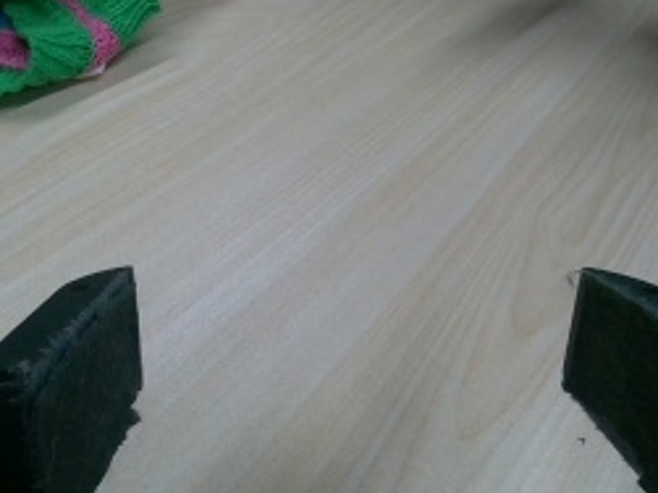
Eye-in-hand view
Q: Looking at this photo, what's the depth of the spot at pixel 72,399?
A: ~0.069 meters
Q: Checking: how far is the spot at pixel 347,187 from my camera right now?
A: ~0.206 meters
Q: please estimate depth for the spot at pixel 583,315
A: ~0.088 meters
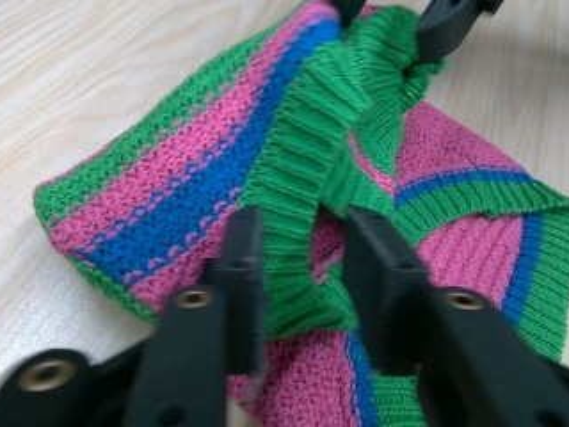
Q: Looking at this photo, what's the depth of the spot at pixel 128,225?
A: ~0.106 meters
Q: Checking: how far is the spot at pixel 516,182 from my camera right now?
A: ~0.182 meters
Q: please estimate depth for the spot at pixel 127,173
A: ~0.111 meters
